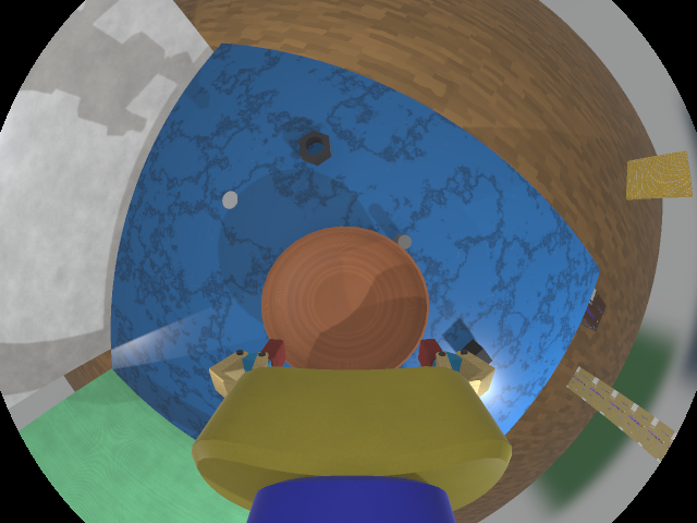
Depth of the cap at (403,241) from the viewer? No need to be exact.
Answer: 27 centimetres
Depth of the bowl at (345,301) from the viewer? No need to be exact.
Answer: 30 centimetres
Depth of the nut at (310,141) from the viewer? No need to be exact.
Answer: 27 centimetres
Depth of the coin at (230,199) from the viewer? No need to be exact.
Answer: 29 centimetres
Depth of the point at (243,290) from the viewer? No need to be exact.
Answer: 30 centimetres
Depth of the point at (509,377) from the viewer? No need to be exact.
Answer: 32 centimetres
